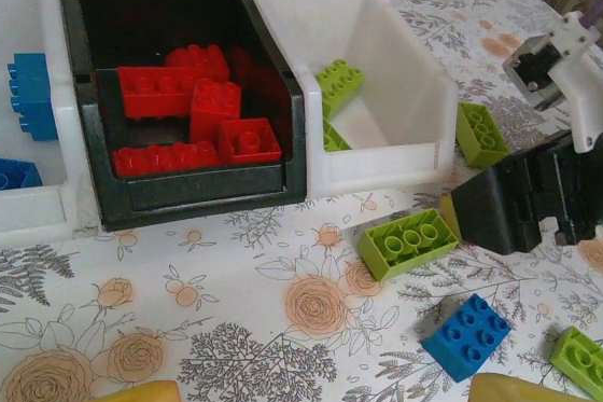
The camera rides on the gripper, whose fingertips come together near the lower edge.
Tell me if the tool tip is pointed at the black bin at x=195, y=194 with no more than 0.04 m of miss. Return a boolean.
False
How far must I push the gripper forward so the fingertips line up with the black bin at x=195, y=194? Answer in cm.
16.0 cm
